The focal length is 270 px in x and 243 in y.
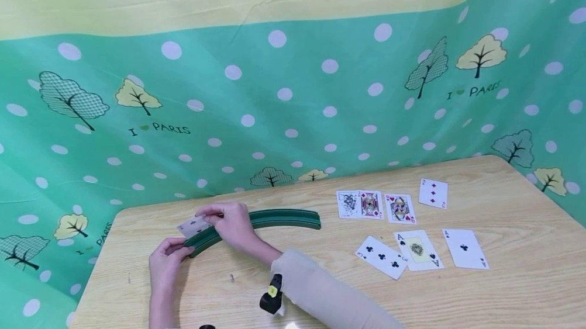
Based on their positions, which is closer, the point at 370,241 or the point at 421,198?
the point at 370,241

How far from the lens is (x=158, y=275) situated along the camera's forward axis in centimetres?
47.6

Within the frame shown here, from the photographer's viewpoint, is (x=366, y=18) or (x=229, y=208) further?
(x=229, y=208)

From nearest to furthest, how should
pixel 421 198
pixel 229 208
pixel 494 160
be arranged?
1. pixel 229 208
2. pixel 421 198
3. pixel 494 160

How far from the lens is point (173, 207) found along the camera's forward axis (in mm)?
681

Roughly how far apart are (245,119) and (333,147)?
0.675 ft

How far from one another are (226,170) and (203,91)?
0.227 metres

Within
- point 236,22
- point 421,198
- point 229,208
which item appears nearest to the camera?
point 236,22

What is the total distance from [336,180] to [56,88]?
1.947ft

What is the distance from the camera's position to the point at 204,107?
46.2 centimetres

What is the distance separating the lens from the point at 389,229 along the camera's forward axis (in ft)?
1.939

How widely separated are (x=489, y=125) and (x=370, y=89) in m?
0.377

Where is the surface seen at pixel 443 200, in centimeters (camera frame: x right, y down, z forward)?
(33.8, 9.0, 63.6)

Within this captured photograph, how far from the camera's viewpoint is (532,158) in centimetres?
64.8

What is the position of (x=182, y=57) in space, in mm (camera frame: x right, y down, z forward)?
(-168, -180, 401)

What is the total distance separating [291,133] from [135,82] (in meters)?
0.290

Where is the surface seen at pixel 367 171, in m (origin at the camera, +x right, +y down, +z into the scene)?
(0.189, 0.021, 0.711)

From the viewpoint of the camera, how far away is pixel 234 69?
429 millimetres

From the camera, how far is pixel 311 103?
495mm

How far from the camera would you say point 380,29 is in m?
0.406

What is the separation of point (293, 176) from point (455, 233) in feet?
1.187

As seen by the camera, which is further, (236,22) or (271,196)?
(271,196)

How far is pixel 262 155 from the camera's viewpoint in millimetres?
583
